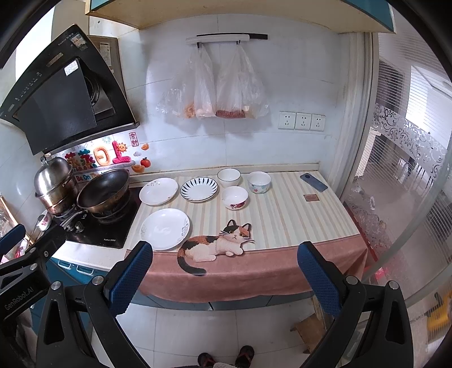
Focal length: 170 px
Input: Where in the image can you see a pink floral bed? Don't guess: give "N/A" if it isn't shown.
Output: N/A
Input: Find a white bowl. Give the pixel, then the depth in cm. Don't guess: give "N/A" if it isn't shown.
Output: [228, 177], 82.5 cm
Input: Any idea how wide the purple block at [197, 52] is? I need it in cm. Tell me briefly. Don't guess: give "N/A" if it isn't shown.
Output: N/A
